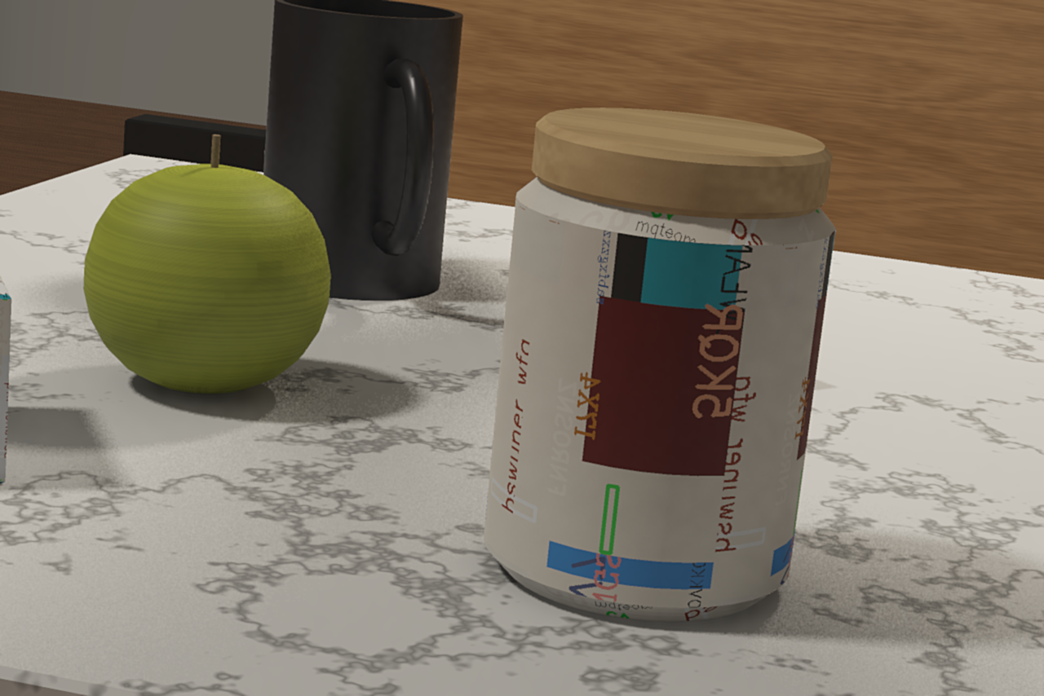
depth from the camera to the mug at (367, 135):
79 centimetres
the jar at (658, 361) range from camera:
49 centimetres
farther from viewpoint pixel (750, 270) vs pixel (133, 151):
pixel (133, 151)
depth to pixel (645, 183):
48 centimetres
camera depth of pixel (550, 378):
50 centimetres
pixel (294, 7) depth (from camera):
79 centimetres
